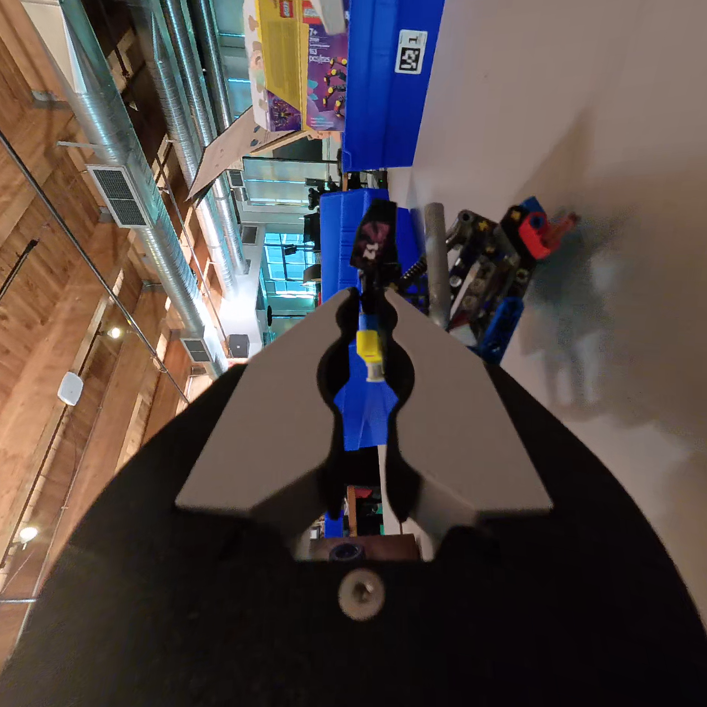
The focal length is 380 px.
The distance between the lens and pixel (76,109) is 303 centimetres.
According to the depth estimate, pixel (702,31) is 9 centimetres from the camera.
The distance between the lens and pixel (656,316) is 11 centimetres.
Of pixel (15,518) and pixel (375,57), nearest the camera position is pixel (375,57).
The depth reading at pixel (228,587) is 5 centimetres.
